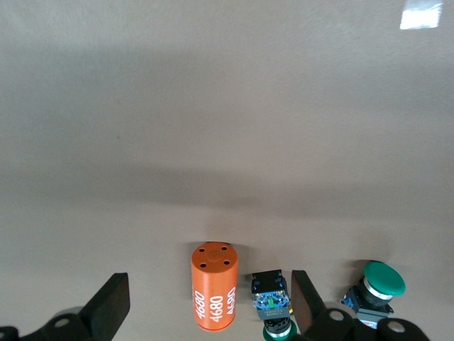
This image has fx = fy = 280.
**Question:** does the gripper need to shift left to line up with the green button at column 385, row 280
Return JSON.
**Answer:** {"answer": false}

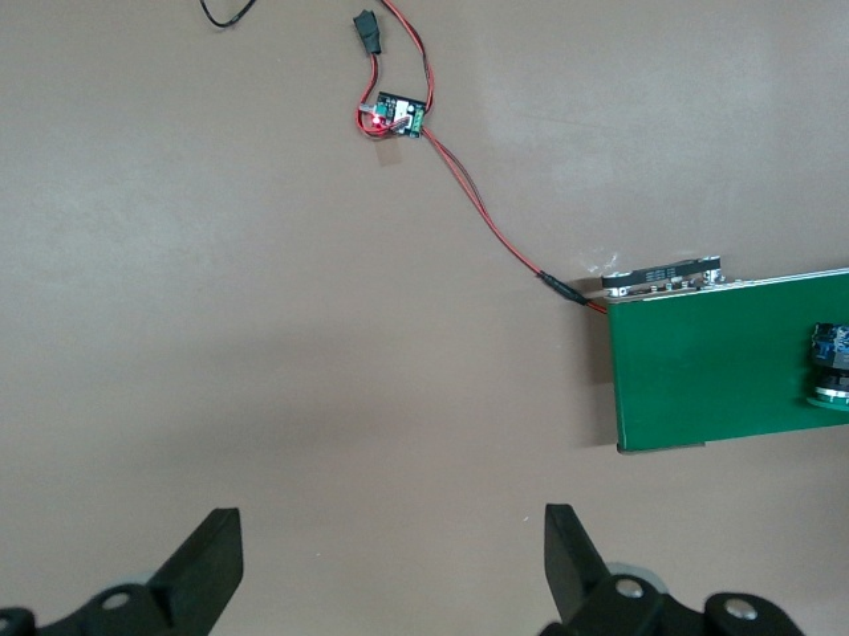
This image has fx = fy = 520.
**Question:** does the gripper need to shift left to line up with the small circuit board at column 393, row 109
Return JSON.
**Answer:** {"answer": true}

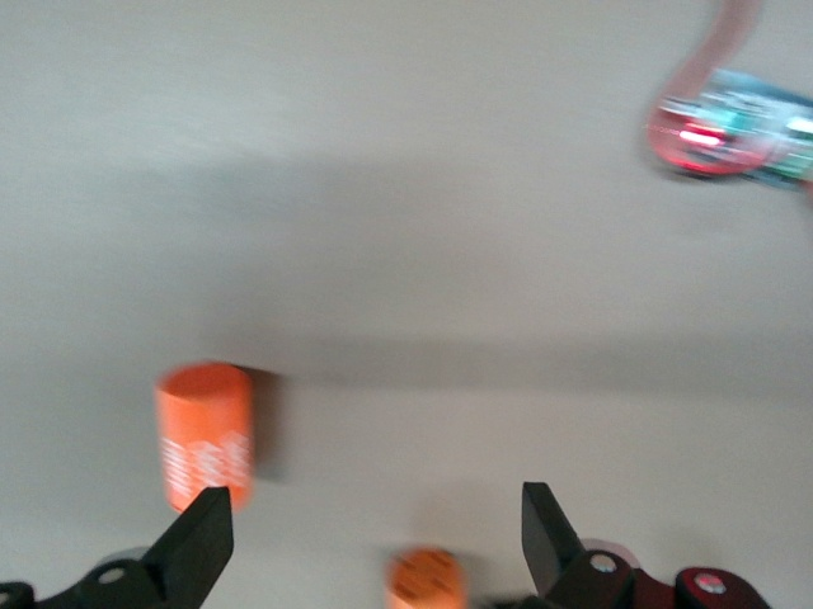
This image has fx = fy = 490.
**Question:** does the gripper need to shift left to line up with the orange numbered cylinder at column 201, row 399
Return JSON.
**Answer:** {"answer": true}

